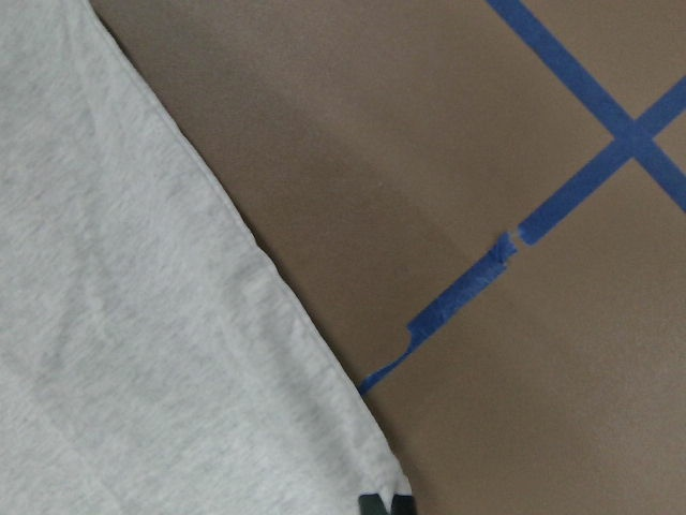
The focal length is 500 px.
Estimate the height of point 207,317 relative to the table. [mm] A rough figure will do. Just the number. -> 0
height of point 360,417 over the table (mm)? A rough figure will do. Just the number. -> 16
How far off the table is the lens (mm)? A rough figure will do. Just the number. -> 208
